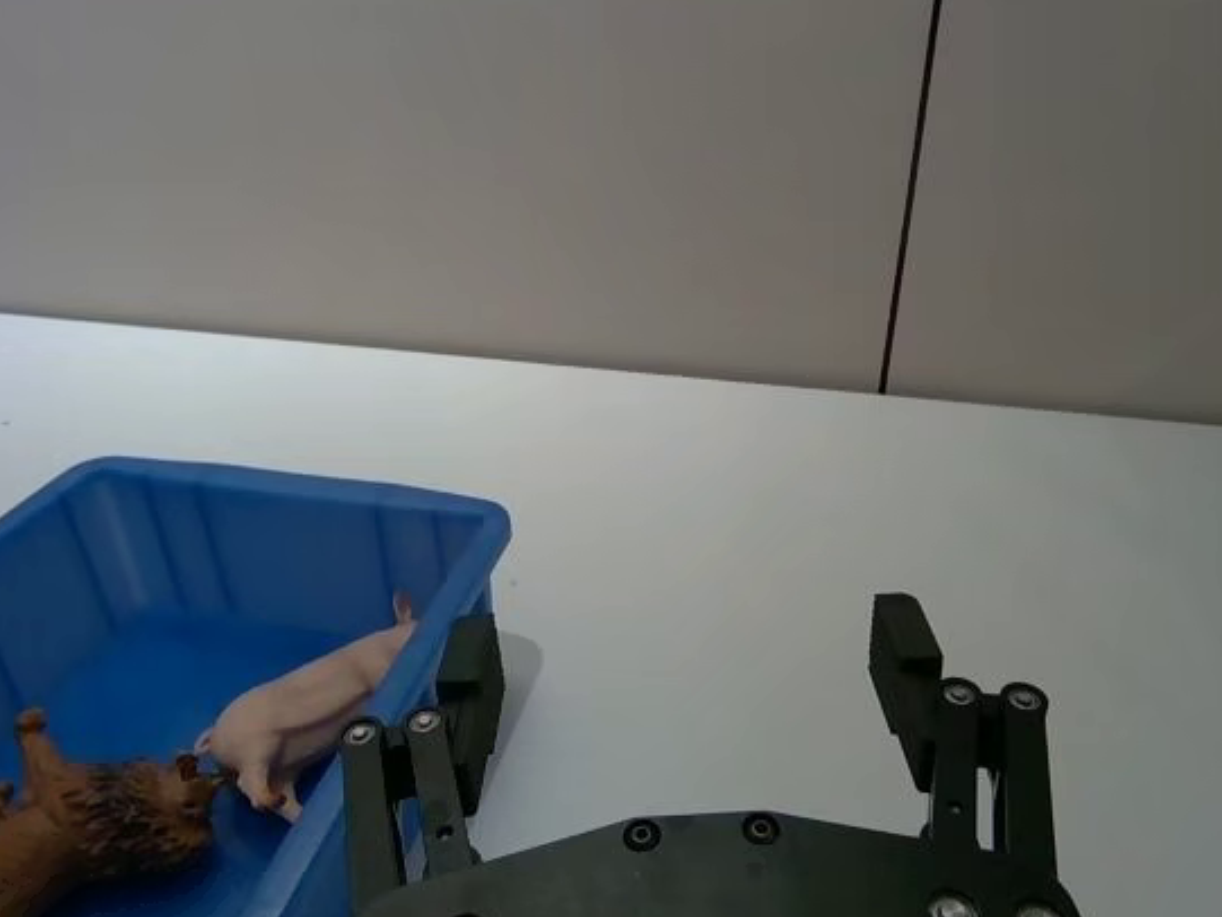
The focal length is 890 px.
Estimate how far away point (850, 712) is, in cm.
34.0
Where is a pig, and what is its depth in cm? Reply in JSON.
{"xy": [285, 723], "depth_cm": 28.8}
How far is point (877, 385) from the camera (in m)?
0.566
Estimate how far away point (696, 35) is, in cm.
48.8
